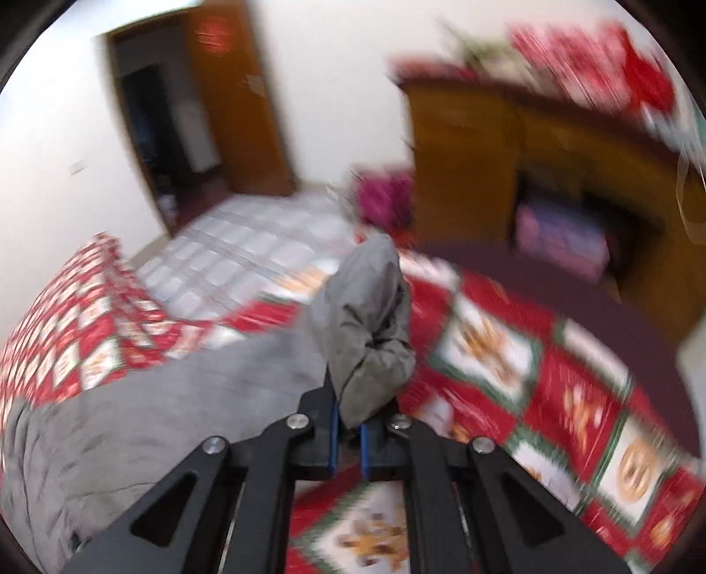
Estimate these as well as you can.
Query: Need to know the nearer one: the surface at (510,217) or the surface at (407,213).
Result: the surface at (510,217)
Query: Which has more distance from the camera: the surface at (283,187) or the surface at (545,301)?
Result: the surface at (283,187)
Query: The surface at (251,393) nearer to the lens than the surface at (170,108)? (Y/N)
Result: Y
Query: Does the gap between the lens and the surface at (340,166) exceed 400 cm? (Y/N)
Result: N
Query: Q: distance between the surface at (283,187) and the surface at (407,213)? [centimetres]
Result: approx. 119.3 cm
